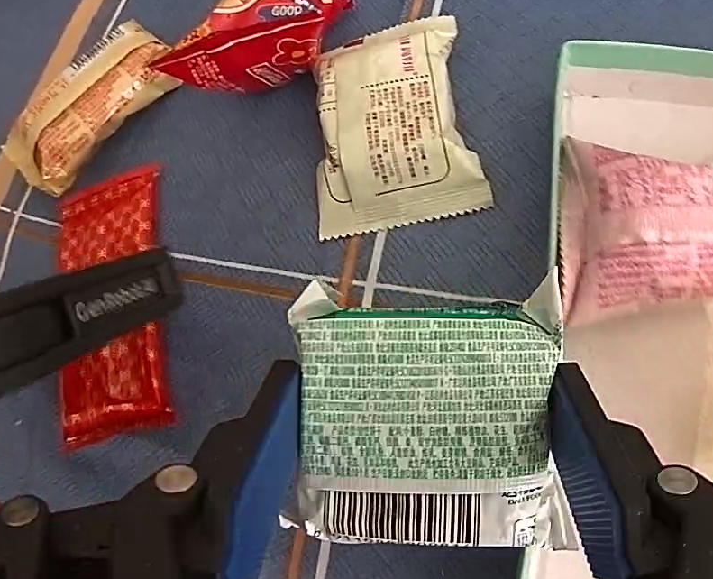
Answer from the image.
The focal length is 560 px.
<question>What distance is pixel [362, 165] from the camera at?
[1] 81 in [2] 8 in [3] 17 in [4] 37 in</question>
<answer>2</answer>
<question>How far is pixel [144, 362] from me, looking through this camera?
[1] 8 in [2] 15 in</question>
<answer>1</answer>
<question>At what distance from the camera does pixel [447, 514] appear, in inches?</question>
<answer>4 in</answer>
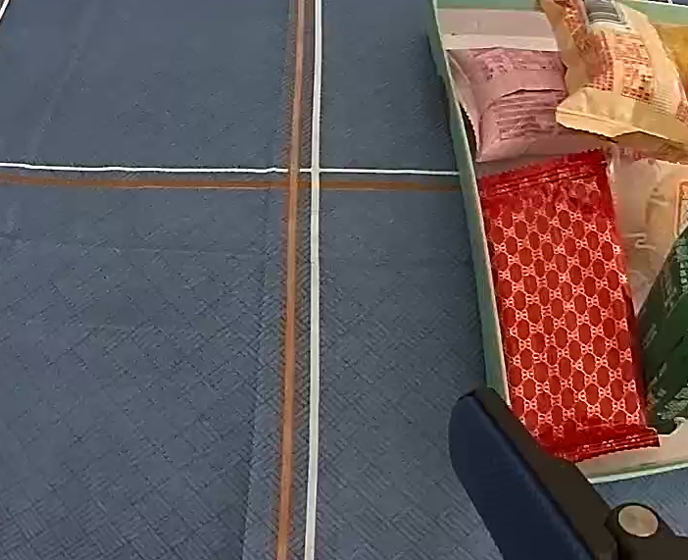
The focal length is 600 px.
<question>What distance is pixel [249, 208] from the camera at?
[1] 10 in [2] 5 in</question>
<answer>1</answer>
<question>How far is pixel [140, 227] from me, looking through this camera?
[1] 41 in [2] 20 in [3] 10 in</question>
<answer>3</answer>
<question>At what distance from the camera does pixel [17, 207] appear?
[1] 10 in [2] 5 in [3] 21 in</question>
<answer>1</answer>
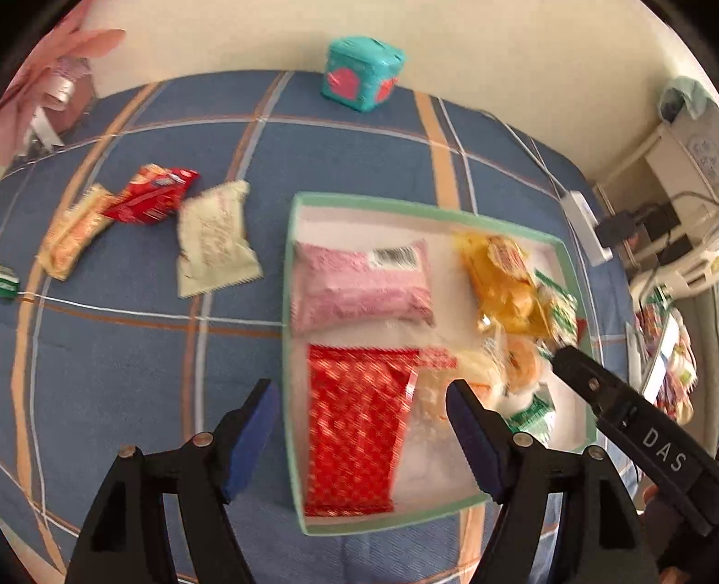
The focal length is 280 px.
<question>What distance is pixel [265, 427] from the camera at?
[1] 2 in [2] 3 in [3] 5 in</question>
<answer>2</answer>
<question>How far is pixel [282, 183] from me, looking through this camera?
[1] 20 in [2] 9 in</question>
<answer>2</answer>
<question>At what distance from the camera does pixel [497, 95] appear?
[1] 14 in [2] 55 in [3] 27 in [4] 7 in</question>
<answer>1</answer>
